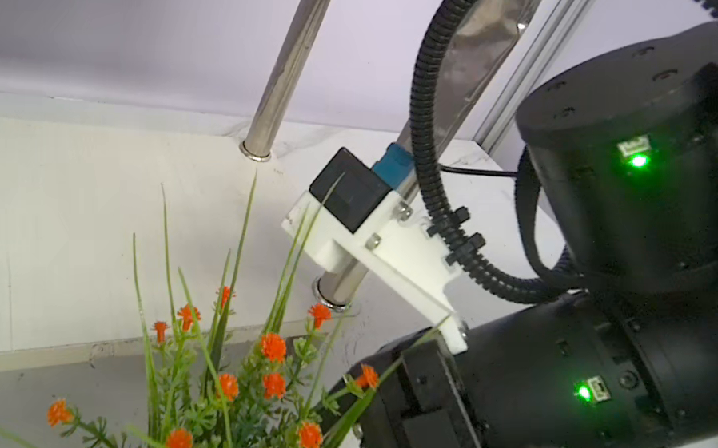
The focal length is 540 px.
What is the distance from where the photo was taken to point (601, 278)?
0.204 meters

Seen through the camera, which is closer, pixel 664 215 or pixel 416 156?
pixel 664 215

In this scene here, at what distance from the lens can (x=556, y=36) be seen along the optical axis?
86.2 centimetres

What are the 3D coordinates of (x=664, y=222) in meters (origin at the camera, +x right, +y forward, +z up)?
(0.089, 0.183, 0.002)

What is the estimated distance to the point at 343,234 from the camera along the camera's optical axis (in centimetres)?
25.0

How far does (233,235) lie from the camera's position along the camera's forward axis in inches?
15.59

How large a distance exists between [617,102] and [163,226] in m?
0.291

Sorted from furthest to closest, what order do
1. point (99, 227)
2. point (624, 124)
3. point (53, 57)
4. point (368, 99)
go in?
point (368, 99) → point (53, 57) → point (99, 227) → point (624, 124)

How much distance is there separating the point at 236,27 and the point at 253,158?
0.200 meters

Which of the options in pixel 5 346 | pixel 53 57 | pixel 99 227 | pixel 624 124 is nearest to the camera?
pixel 624 124

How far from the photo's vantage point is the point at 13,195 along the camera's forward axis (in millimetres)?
319

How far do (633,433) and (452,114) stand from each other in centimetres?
16.8

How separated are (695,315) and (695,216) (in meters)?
0.036

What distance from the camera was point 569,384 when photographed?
0.205 m

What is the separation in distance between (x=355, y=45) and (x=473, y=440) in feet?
1.907

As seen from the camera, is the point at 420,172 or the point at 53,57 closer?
the point at 420,172

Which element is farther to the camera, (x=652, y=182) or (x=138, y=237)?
(x=138, y=237)

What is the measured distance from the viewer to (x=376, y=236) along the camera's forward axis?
0.248 metres

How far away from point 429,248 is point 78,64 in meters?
0.464

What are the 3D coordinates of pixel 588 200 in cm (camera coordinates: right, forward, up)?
(7.0, 18.6, 0.8)

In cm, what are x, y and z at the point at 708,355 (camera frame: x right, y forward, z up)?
(10.7, 19.8, -3.8)

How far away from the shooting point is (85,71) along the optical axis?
534 millimetres

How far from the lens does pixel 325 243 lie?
254 millimetres
